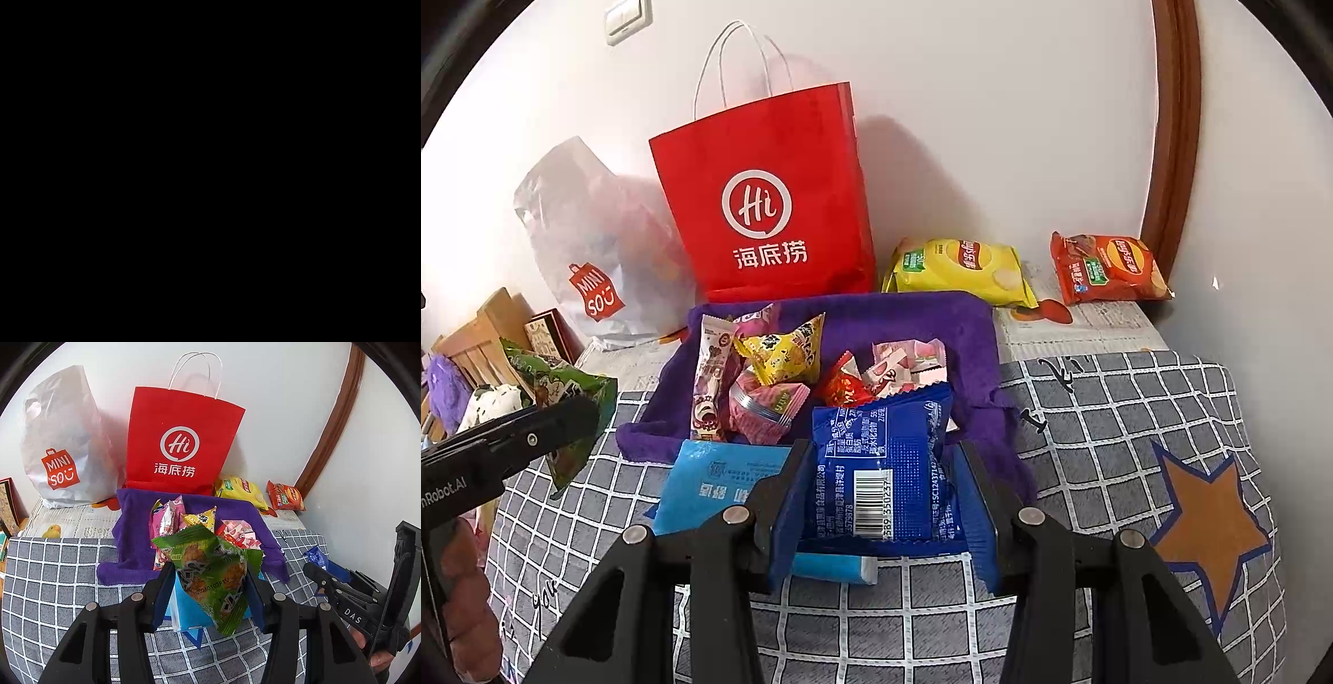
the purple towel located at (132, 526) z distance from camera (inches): 11
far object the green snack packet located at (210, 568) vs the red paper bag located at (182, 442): red paper bag
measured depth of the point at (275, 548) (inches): 14
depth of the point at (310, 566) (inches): 6
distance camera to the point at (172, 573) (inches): 4
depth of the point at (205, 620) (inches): 7
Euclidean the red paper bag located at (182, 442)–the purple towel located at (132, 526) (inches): 8
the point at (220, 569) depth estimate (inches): 4
